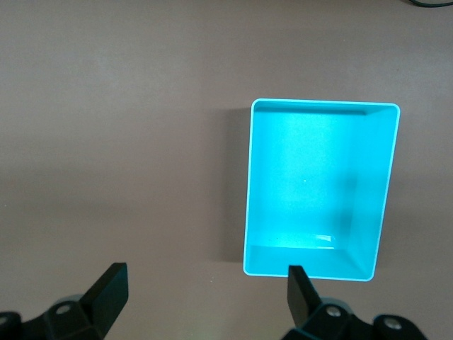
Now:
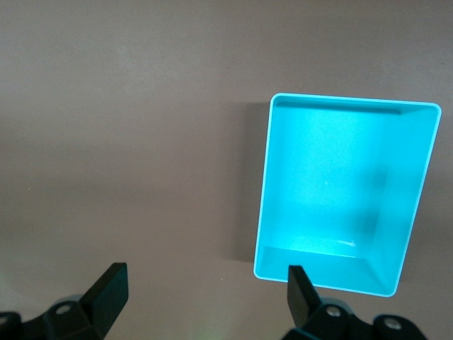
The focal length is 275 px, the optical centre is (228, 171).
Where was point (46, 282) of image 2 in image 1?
[26, 303]
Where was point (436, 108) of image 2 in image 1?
[395, 108]
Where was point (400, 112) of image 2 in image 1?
[365, 113]
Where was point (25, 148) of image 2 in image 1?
[1, 163]
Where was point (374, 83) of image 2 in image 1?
[341, 88]
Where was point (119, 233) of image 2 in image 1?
[105, 244]
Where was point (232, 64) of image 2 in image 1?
[212, 74]
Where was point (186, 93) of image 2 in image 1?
[168, 102]
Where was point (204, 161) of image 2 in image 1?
[188, 167]
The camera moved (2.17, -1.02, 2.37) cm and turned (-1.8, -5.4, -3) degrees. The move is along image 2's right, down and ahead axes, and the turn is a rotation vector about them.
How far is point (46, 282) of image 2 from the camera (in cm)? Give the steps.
In image 1: (26, 303)
Lens distortion: small
Corrected for the turn = (26, 303) rotated by (1.8, 5.4, 3) degrees = (60, 276)
Shift in x = 60 - 46 = 14 px
Pixels from centre = 60 - 228 = -168 px
Depth = (focal length · move right - pixels from centre · move ahead) / shift = (275 · 2.17 - (-168) · 2.37) / 14 = (596.75 - (-398.16)) / 14 = 994.91 / 14 = 71.1 cm
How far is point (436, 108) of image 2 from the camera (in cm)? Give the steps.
In image 1: (395, 108)
Lens distortion: small
Corrected for the turn = (395, 108) rotated by (1.8, 5.4, 3) degrees = (438, 105)
Shift in y = 105 - 108 = -3 px, too small to triangulate
Depth by eye ≈ 38.4 cm
